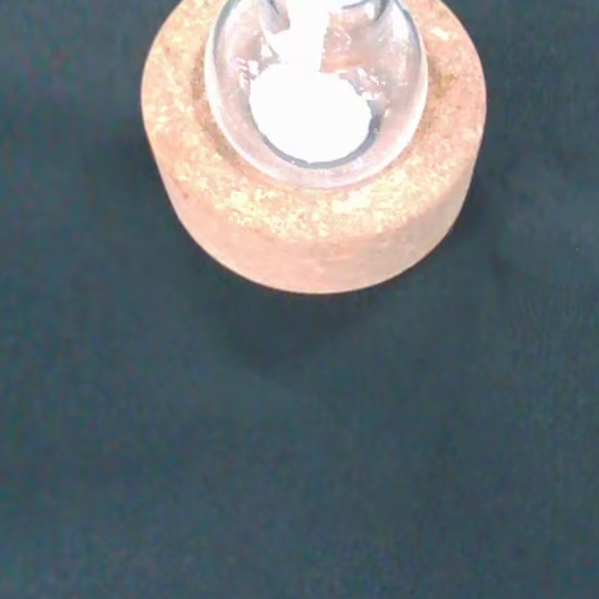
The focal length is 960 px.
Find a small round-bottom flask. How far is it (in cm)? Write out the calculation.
Location: (316, 59)
Edges: (206, 58), (425, 58)
Apparent size = 425 - 206 = 219 px
Actual size ≈ 4.7 cm
Depth = focal length * actual size / apparent size = 960 * 4.7 / 219 = 20.6 cm
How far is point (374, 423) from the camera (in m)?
0.223
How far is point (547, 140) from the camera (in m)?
0.255
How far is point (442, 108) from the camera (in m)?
0.217
